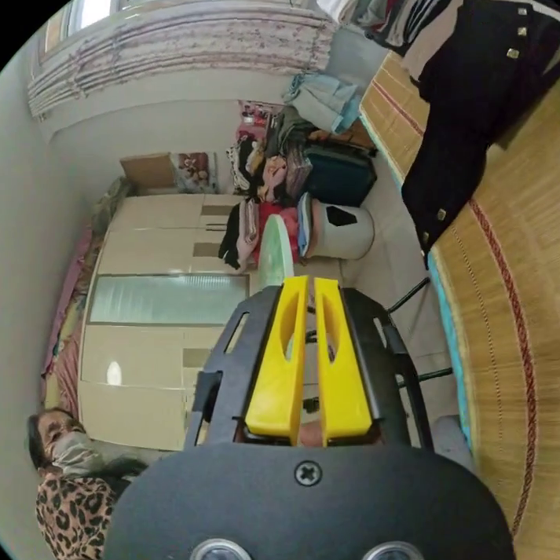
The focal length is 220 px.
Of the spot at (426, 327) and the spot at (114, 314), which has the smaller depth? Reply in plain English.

Out of the spot at (426, 327) and the spot at (114, 314), closest to the camera is the spot at (426, 327).

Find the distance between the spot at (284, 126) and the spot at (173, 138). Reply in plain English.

The distance of the spot at (284, 126) from the spot at (173, 138) is about 1.21 metres.

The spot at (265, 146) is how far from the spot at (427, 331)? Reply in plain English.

Between the spot at (427, 331) and the spot at (265, 146), the distance is 1.77 metres.

